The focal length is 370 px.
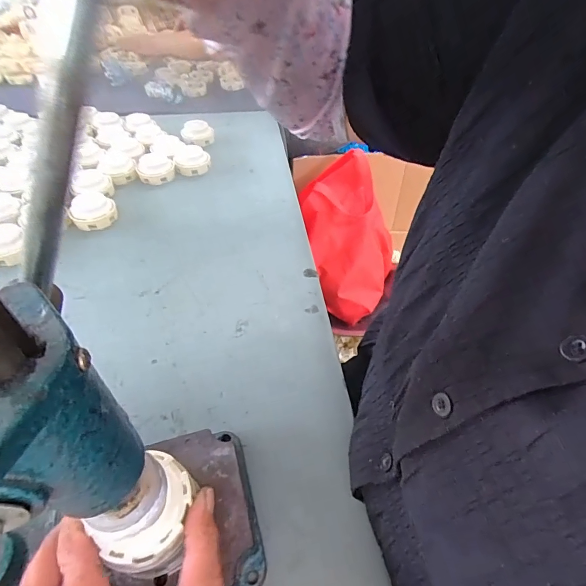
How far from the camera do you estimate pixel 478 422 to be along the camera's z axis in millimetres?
180

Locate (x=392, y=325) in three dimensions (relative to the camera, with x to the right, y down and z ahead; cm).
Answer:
(7.4, 2.4, 27.5)

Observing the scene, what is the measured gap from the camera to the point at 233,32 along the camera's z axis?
0.223 metres

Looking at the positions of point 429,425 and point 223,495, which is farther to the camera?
point 223,495

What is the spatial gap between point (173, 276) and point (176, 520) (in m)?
0.316

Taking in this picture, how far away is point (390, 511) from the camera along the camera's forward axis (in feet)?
0.811

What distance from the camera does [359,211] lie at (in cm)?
90.1

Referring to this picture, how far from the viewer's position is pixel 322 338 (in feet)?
1.374

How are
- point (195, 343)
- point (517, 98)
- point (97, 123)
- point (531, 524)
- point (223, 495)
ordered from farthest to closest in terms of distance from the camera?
point (97, 123), point (195, 343), point (223, 495), point (517, 98), point (531, 524)

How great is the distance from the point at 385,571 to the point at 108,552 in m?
0.184

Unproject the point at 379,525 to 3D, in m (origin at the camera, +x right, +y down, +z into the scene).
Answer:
(0.061, 0.164, 0.261)

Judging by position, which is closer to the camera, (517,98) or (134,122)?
(517,98)

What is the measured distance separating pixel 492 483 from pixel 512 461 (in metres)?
0.015

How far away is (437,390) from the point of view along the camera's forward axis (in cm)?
20.4

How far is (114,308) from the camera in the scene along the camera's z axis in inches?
17.29

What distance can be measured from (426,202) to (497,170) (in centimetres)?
6.0

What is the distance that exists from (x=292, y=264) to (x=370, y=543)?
0.324m

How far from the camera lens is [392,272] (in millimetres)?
1010

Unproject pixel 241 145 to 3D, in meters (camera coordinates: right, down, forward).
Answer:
(-0.099, -0.283, 0.710)

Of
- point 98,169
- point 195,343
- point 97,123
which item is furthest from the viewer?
point 97,123

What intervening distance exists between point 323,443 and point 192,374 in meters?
0.151

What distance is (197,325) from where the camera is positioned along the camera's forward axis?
42.4 centimetres
